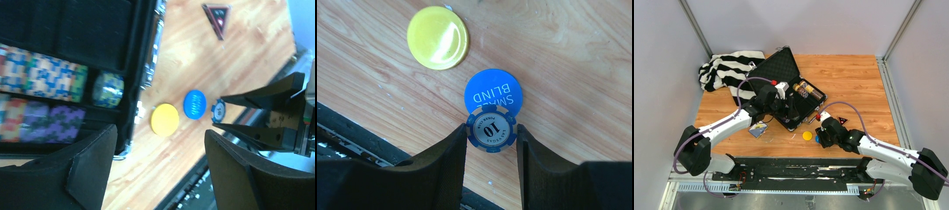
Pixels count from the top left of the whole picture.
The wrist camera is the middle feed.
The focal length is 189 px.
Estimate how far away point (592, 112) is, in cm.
16.7
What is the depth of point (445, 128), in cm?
17.6
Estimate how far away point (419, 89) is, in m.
0.168
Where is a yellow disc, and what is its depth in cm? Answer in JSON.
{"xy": [438, 37], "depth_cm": 15.1}
